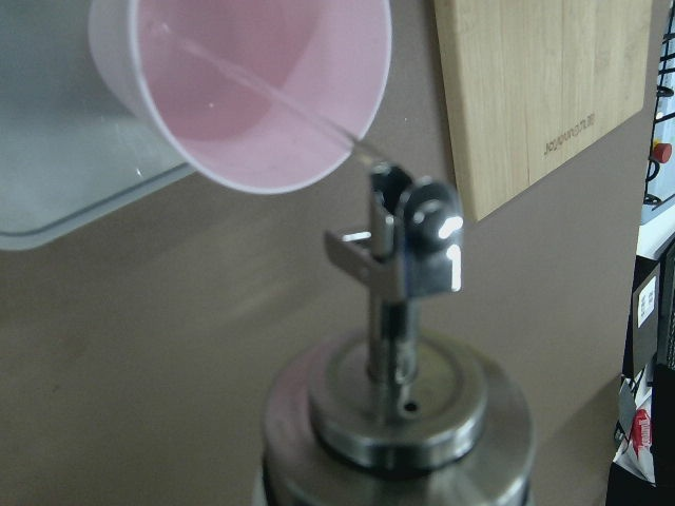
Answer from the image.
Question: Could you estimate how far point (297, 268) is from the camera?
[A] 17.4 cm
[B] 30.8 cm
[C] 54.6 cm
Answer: B

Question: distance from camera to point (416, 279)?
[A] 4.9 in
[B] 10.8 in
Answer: A

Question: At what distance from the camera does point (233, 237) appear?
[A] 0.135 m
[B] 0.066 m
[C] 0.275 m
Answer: C

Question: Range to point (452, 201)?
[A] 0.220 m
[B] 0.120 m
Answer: B

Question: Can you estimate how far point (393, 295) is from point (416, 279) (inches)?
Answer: 0.3 in

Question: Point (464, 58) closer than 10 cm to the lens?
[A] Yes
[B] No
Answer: B

